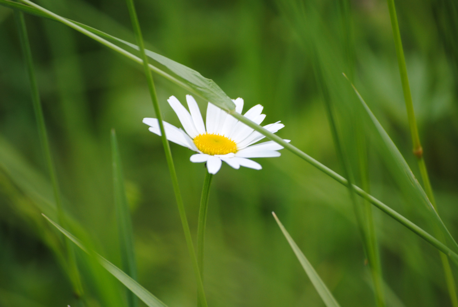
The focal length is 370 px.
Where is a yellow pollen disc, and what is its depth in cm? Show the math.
Pixel: (215, 144)
Edges: (194, 140), (236, 147)
Size in the image = √((236 - 194)² + (147 - 140)²) = 43 px
Real size ≈ 1.5 cm
Depth = focal length × real size / size in the image = 370 × 1.5 / 43 = 12.9 cm
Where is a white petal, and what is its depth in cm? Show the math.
Pixel: (170, 133)
Edges: (143, 118), (197, 149)
Size in the image = √((197 - 143)² + (149 - 118)²) = 62 px
Real size ≈ 1.9 cm
Depth = focal length × real size / size in the image = 370 × 1.9 / 62 = 11.3 cm
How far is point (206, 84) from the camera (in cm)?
9.4
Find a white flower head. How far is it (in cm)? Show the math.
Pixel: (218, 134)
Edges: (144, 118), (280, 148)
Size in the image = √((280 - 144)² + (148 - 118)²) = 139 px
Real size ≈ 4.9 cm
Depth = focal length × real size / size in the image = 370 × 4.9 / 139 = 13.0 cm
